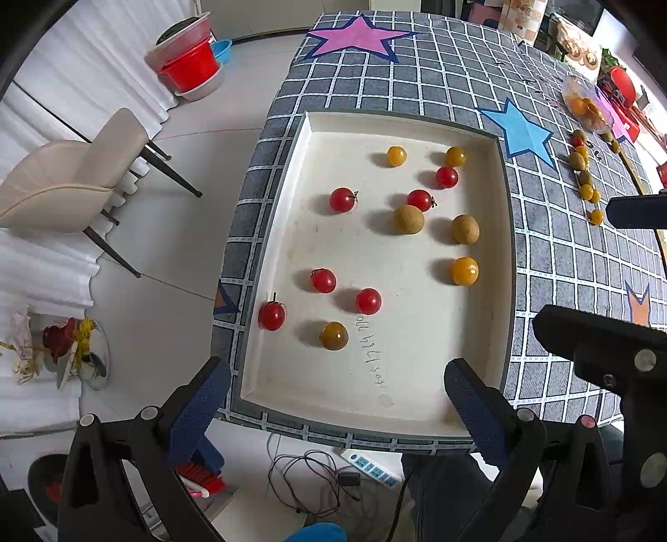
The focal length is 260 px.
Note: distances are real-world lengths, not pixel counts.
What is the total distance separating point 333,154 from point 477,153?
161 mm

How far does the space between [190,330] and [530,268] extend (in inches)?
37.67

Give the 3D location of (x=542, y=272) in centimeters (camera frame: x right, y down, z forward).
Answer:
(21.1, -1.1, 19.9)

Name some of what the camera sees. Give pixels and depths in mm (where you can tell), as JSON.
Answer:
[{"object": "blue basin", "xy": [221, 49]}, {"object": "red bucket", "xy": [190, 69]}, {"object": "white power strip", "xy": [373, 469], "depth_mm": 638}, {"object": "beige upholstered chair", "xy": [63, 184]}]

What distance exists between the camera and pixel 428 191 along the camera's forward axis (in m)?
0.224

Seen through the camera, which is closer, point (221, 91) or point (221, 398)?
point (221, 398)

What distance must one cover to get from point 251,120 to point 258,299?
1.111m

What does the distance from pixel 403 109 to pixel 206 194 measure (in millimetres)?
904

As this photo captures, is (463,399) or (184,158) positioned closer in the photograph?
(463,399)

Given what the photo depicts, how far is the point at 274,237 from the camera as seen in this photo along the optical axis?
0.709 ft

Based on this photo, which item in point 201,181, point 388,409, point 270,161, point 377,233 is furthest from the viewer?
point 201,181

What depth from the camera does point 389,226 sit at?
222 millimetres

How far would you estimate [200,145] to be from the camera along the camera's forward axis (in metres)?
0.967

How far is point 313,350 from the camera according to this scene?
0.210 metres

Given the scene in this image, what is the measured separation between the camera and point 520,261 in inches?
7.99

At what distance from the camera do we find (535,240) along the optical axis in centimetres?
20.4

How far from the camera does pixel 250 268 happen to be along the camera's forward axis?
0.233 m

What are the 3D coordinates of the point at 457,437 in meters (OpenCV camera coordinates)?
(0.093, 0.118, 0.154)
